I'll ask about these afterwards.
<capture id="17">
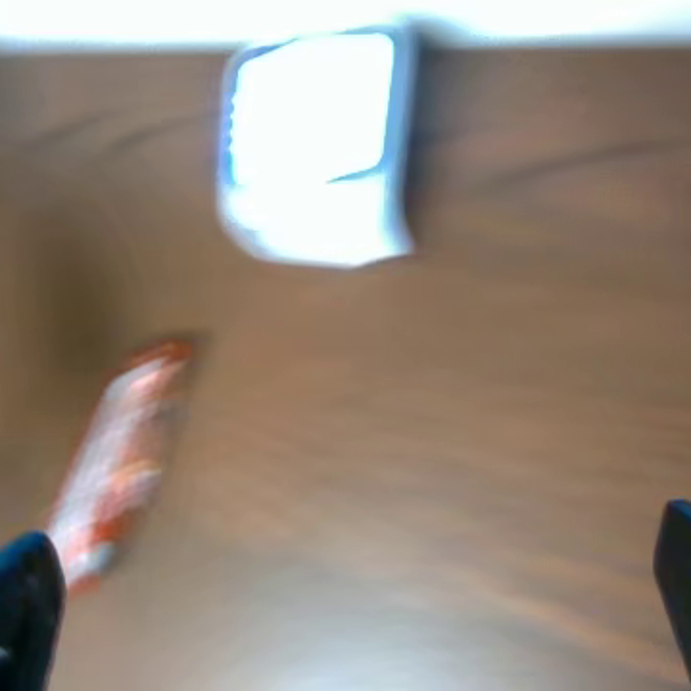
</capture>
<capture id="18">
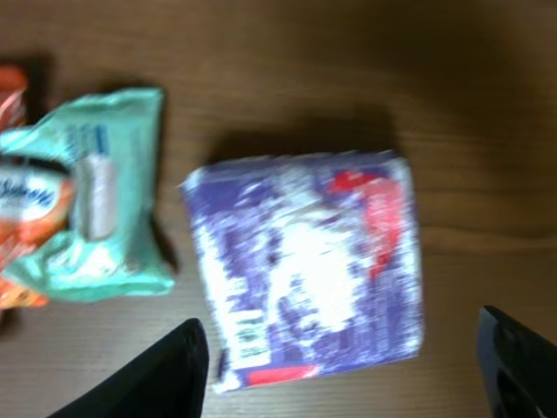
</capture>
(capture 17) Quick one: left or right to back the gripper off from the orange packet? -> Right
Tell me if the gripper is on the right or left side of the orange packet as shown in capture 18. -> Right
